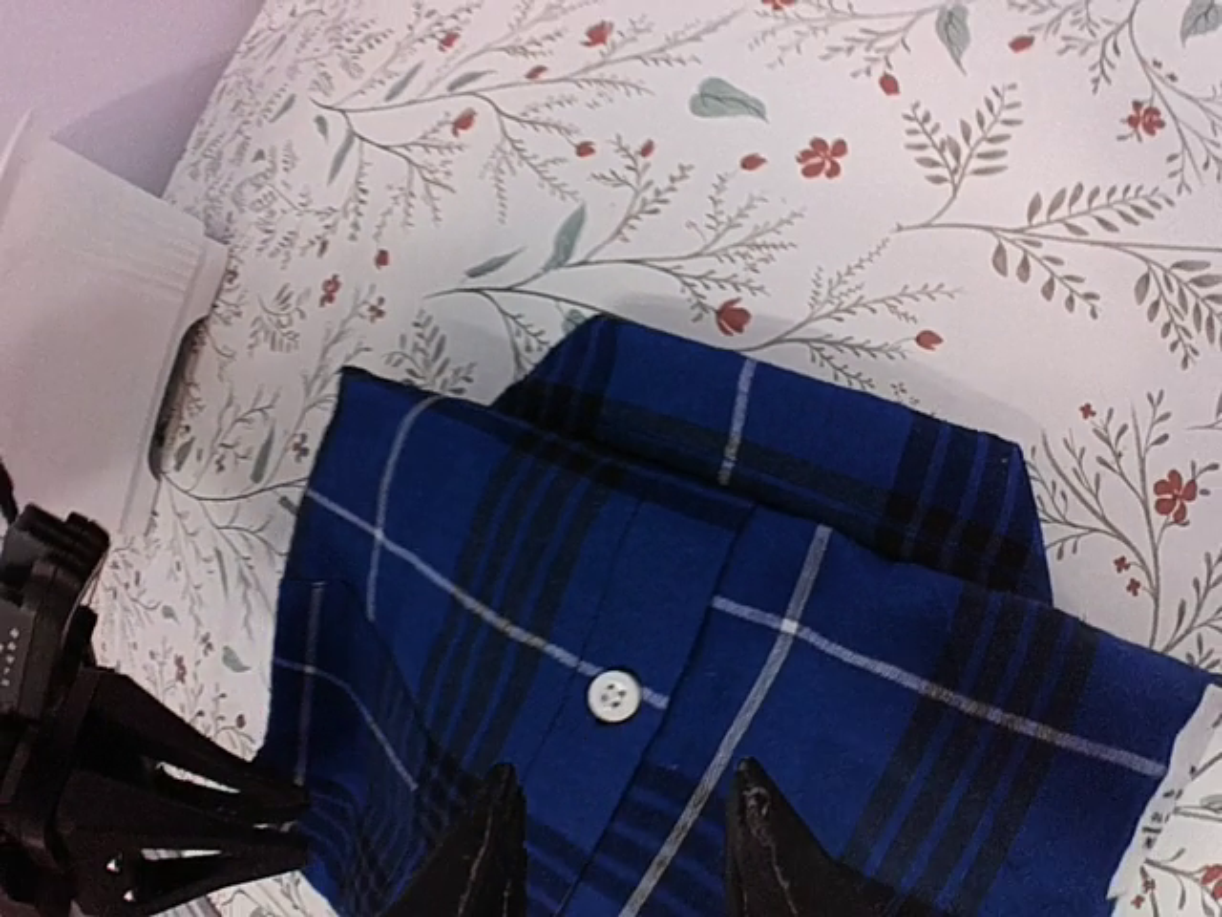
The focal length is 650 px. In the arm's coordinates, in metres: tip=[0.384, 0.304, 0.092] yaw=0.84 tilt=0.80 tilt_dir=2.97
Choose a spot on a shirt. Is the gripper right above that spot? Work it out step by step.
Shirt: at (764, 633)
Where the gripper would land: (722, 732)
Error right in the image ≈ 0.008 m
Error up in the image ≈ 0.022 m
Image right, in the arm's axes = (cos(yaw), sin(yaw)) = (cos(0.84), sin(0.84)) = (0.667, 0.745)
Image up, in the arm's axes = (-sin(yaw), cos(yaw)) = (-0.745, 0.667)
Move = error right · image right + error up · image up = 0.008 · (0.667, 0.745) + 0.022 · (-0.745, 0.667) = (-0.011, 0.021) m
New position = tip + move = (0.384, 0.304) + (-0.011, 0.021) = (0.373, 0.325) m
Distance to move = √((-0.011)² + 0.021²) = 0.024 m
Lined up (within 0.02 m)? 0.024 ≥ 0.02, so no
